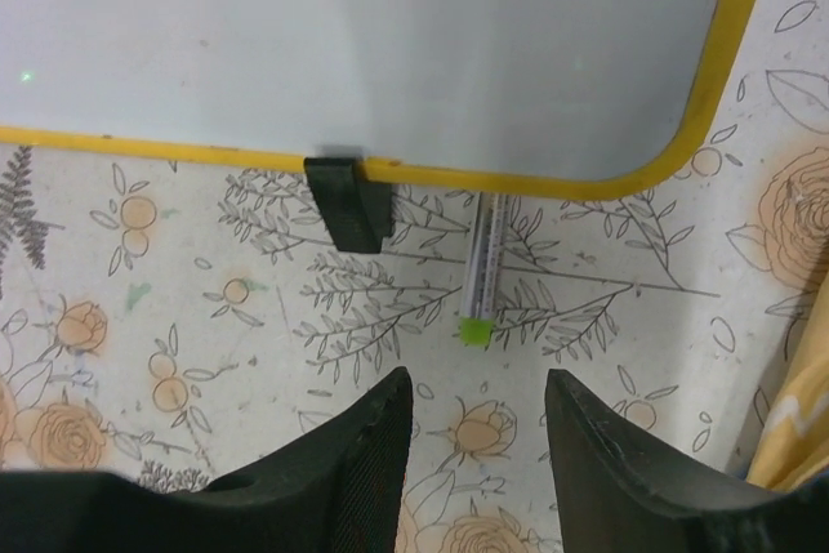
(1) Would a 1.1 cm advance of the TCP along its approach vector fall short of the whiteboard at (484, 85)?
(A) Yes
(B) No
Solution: A
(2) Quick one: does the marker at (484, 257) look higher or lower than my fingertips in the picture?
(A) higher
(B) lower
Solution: A
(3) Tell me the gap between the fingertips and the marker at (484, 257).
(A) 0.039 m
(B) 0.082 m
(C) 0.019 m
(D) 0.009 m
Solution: A
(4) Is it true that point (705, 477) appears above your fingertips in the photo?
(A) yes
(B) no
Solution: B
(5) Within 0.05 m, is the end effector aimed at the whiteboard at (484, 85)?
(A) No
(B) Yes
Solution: A
